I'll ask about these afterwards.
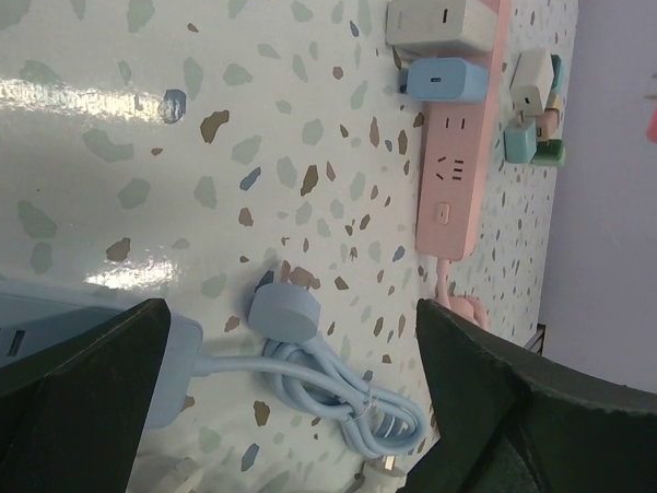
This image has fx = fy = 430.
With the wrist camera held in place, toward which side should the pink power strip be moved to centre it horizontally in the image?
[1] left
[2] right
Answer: 1
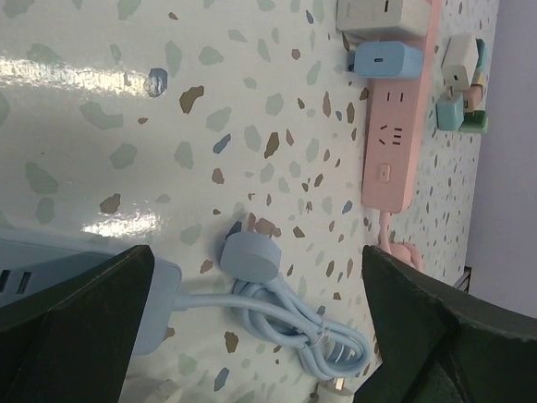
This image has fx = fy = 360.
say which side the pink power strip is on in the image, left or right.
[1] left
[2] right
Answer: 2
